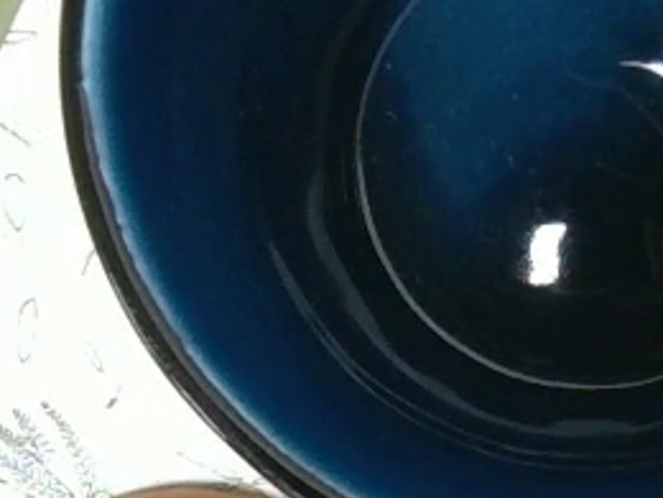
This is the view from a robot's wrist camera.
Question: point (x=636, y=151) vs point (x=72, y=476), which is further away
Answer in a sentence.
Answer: In terms of distance to the camera, between point (x=636, y=151) and point (x=72, y=476) the larger belongs to point (x=72, y=476).

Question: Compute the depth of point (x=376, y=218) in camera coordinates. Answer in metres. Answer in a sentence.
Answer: From where the picture was taken, point (x=376, y=218) is about 0.147 m away.

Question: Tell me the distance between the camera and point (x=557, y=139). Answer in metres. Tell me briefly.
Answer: Point (x=557, y=139) appears at a camera distance of 0.145 m.

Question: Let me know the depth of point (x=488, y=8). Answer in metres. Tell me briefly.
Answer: In camera coordinates, point (x=488, y=8) has a depth of 0.142 m.

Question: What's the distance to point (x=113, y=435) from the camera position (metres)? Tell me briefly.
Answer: Point (x=113, y=435) sits 0.229 m from the camera.

